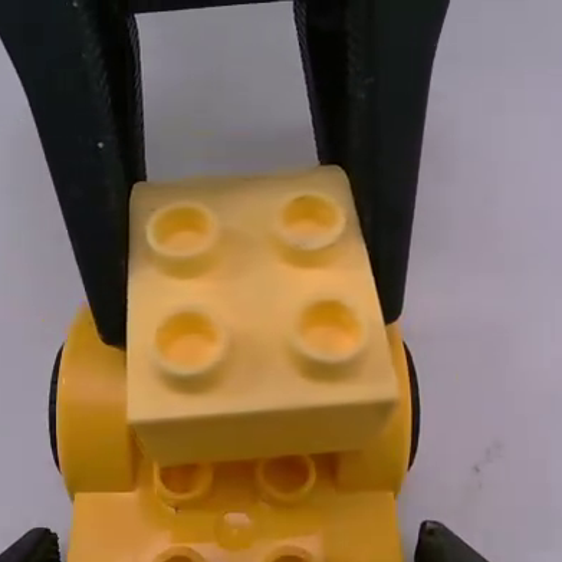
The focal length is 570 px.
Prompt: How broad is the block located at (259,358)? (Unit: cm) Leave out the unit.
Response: 3.2

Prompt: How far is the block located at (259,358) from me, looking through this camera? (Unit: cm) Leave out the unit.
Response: 7.0

